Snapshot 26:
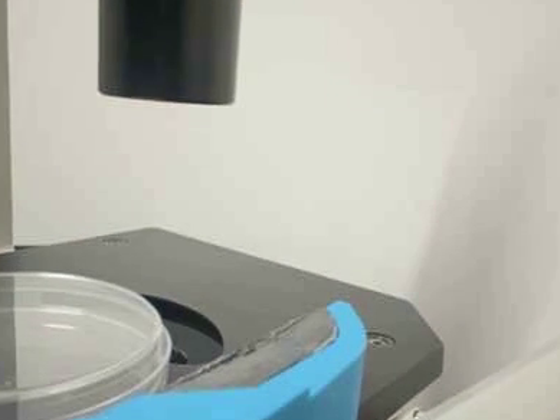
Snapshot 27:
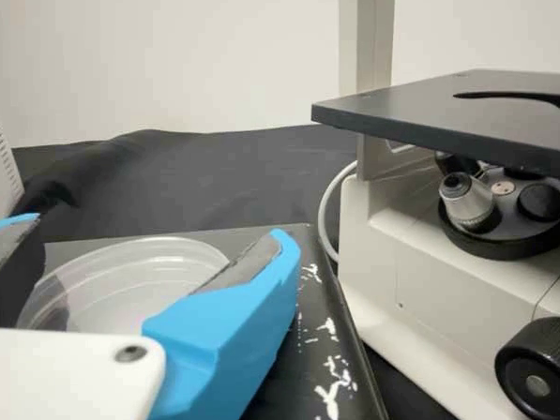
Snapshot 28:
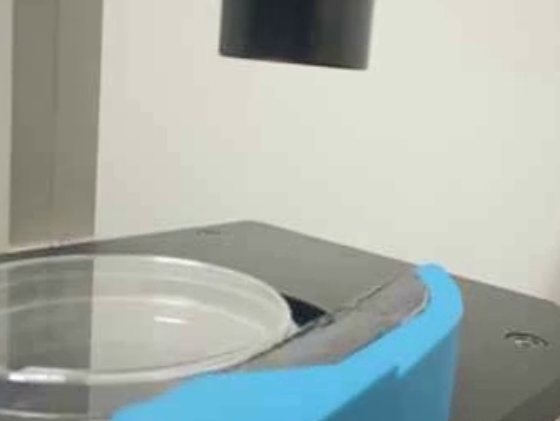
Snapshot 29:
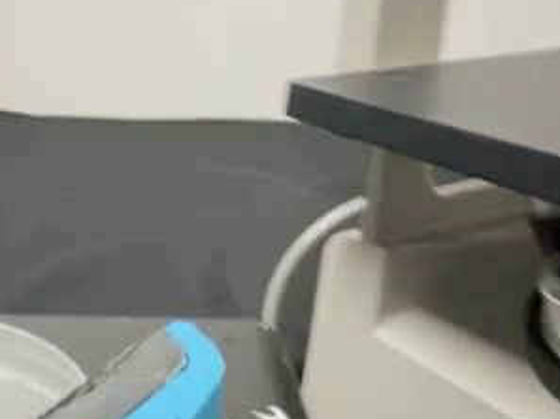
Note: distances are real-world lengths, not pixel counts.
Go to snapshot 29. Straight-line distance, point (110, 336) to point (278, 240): 45.3 cm.
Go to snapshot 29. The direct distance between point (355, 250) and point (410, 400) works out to 6.0 cm.
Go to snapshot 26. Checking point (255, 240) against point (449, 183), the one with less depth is point (449, 183).
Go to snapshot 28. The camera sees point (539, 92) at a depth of 47.6 cm.
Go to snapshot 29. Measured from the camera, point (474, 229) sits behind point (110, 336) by 11.2 cm.
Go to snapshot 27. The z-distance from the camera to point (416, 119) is 21.8 cm.
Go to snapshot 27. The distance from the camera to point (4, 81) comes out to 106.4 cm.
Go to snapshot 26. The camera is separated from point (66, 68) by 70.7 cm.
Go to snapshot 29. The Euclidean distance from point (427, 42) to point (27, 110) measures 83.8 cm.
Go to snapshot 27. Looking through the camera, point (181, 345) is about 7.5 cm away.
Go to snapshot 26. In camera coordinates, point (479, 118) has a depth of 52.2 cm.
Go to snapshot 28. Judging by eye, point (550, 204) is 47.4 cm from the camera.
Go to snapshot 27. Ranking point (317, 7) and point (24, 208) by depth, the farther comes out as point (317, 7).
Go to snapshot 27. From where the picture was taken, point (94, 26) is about 101.4 cm away.
